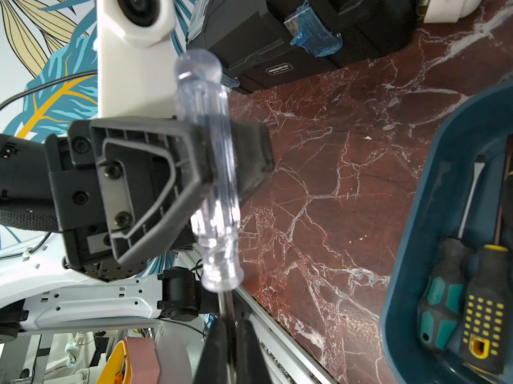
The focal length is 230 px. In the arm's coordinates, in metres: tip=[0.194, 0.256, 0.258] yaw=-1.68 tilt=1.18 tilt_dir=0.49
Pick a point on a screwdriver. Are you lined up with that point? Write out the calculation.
Screwdriver: at (488, 299)
Spot straight below the gripper: (431, 320)
Gap right in the picture ≈ 0.042 m
Gap up in the picture ≈ 0.016 m
Picture right, in the arm's axes = (cos(yaw), sin(yaw)) = (cos(-1.68), sin(-1.68)) = (-0.109, -0.994)
Picture up, in the arm's axes = (-sin(yaw), cos(yaw)) = (0.994, -0.109)
Move = gap right * picture right + gap up * picture up = 0.042 * (-0.109, -0.994) + 0.016 * (0.994, -0.109) = (0.011, -0.043) m
New position = tip + move = (0.194, 0.256) + (0.011, -0.043) = (0.205, 0.213) m
Length of the move = sqrt(0.011^2 + (-0.043)^2) = 0.044 m
Lined up (within 0.02 m)? 0.044 >= 0.02, so no
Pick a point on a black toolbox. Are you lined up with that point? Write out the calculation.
Black toolbox: at (245, 35)
Spot straight below the gripper: (431, 320)
Gap right in the picture ≈ -0.100 m
Gap up in the picture ≈ 0.369 m
Picture right, in the arm's axes = (cos(yaw), sin(yaw)) = (cos(-1.68), sin(-1.68)) = (-0.109, -0.994)
Picture up, in the arm's axes = (-sin(yaw), cos(yaw)) = (0.994, -0.109)
Move = gap right * picture right + gap up * picture up = -0.100 * (-0.109, -0.994) + 0.369 * (0.994, -0.109) = (0.378, 0.059) m
New position = tip + move = (0.194, 0.256) + (0.378, 0.059) = (0.572, 0.315) m
Length of the move = sqrt(0.378^2 + 0.059^2) = 0.383 m
Lined up (within 0.02 m)? 0.383 >= 0.02, so no
